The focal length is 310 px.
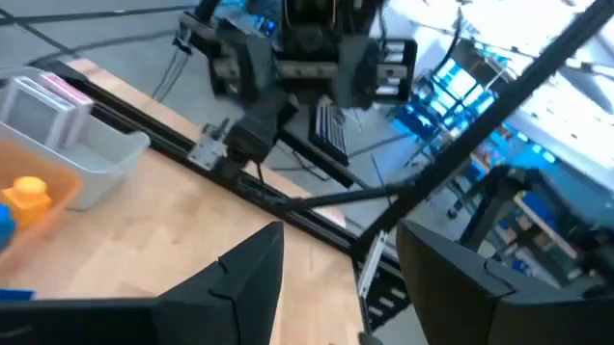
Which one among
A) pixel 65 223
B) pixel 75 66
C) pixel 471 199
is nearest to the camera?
pixel 65 223

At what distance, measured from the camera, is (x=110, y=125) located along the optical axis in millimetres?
581

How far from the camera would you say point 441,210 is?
15.112 ft

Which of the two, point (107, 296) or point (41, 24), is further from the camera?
point (41, 24)

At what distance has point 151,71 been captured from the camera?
259.7 cm

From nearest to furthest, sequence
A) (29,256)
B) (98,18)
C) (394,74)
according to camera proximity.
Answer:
(394,74)
(29,256)
(98,18)

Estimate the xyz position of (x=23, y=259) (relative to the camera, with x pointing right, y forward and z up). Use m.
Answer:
(-0.309, 0.339, -0.095)

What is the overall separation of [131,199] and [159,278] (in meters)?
0.14

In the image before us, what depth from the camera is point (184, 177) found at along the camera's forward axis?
600 mm

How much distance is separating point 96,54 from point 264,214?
2380 mm

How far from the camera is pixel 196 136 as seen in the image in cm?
73.1

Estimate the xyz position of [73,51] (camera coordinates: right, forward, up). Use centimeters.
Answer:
(-161.7, 216.8, 84.0)

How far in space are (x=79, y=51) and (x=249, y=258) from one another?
2798 millimetres

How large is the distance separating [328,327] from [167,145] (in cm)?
45.9

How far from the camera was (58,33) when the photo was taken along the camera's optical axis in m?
2.20

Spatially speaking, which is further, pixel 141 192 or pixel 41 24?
pixel 41 24

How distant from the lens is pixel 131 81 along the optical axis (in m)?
2.32

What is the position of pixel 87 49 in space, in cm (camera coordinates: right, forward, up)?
(-159.4, 226.9, 89.4)

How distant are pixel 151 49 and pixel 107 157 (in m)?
2.86

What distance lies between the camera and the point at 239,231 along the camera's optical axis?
58.4 centimetres

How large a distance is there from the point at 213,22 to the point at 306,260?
778mm

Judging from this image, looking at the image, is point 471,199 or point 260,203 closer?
point 260,203

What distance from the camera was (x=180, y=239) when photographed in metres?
0.49
